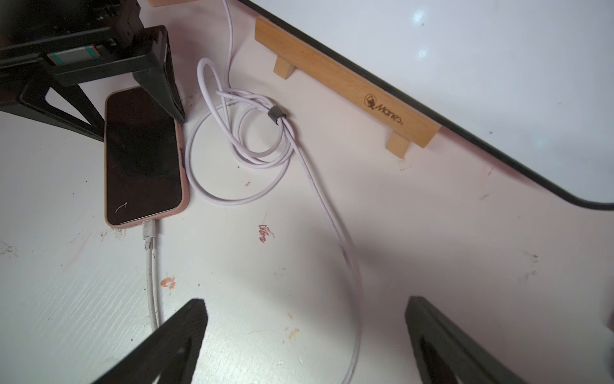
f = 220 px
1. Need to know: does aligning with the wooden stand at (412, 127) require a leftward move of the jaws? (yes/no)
no
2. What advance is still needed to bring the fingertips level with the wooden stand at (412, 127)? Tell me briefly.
11.2 cm ahead.
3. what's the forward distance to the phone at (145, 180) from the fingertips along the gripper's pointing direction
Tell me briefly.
Close to 13.2 cm.
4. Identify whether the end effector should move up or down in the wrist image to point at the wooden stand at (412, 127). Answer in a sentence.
I'd say up.
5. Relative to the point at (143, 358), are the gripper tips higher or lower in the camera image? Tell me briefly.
The gripper tips are higher in the camera image.
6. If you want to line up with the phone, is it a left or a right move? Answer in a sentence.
That's left.
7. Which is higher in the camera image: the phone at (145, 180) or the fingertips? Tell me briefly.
In the camera image, the phone at (145, 180) appears higher than the fingertips.
